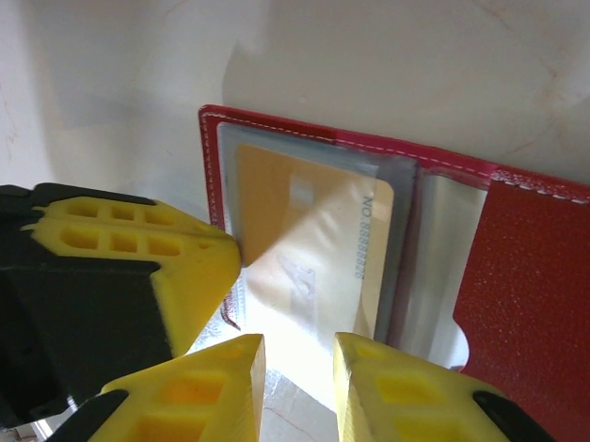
(1) what is distance of the spot at (x=126, y=107) to the camera
(in inches) No need to be exact. Spell it out.
Solution: seven inches
(2) What is the direct line distance between the spot at (x=78, y=23) and the card at (x=306, y=228) (inches)? No need to be exact. Spell it out.
Solution: six inches
(3) Depth comparison between the card at (x=306, y=228) and the spot at (x=78, y=23): which is farther?
Solution: the spot at (x=78, y=23)
(4) Tell me whether the spot at (x=289, y=412) is closer to the camera than the spot at (x=221, y=372). Return a boolean.
Solution: false
(5) Depth of the spot at (x=14, y=63) from the viewer (inches)? No need to be exact. Spell it out.
Solution: ten inches
(6) Camera distance of the spot at (x=247, y=140) (inches)? No need to be exact. Spell it out.
Solution: five inches
(7) distance from the spot at (x=221, y=372) to the spot at (x=14, y=63) (inches)? No need to be exact. Spell it out.
Solution: twelve inches
(8) Give me the depth of the spot at (x=443, y=31). (in inches) No need to be exact. Spell it out.
Solution: three inches
